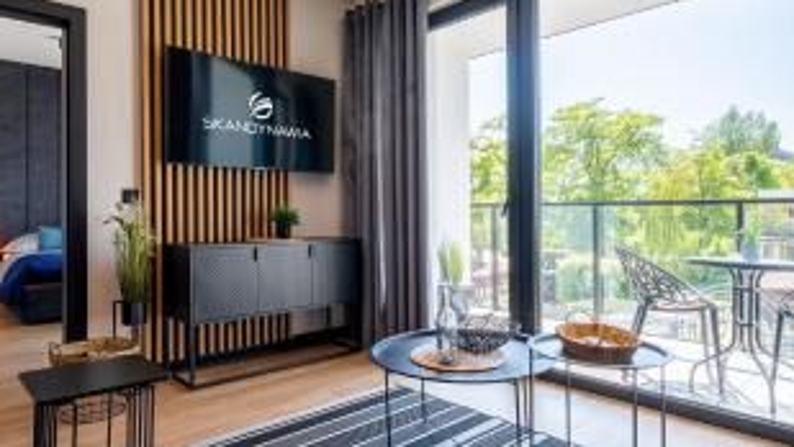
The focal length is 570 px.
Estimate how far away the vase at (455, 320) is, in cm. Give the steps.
Edges: (453, 283), (451, 350)
Actual size ≈ 25.5 cm
Size in pixels = √((453 - 451)² + (350 - 283)²) = 67 px
Depth = focal length × actual size / size in pixels = 570 × 25.5 / 67 = 216.9 cm
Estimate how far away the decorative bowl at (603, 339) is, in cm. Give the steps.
Edges: (556, 334), (638, 348)
Actual size ≈ 27.2 cm
Size in pixels = √((638 - 556)² + (348 - 334)²) = 83 px
Depth = focal length × actual size / size in pixels = 570 × 27.2 / 83 = 186.8 cm
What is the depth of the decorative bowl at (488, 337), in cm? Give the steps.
Edges: (455, 333), (515, 333)
Actual size ≈ 22.5 cm
Size in pixels = 515 - 455 = 60 px
Depth = focal length × actual size / size in pixels = 570 × 22.5 / 60 = 213.8 cm
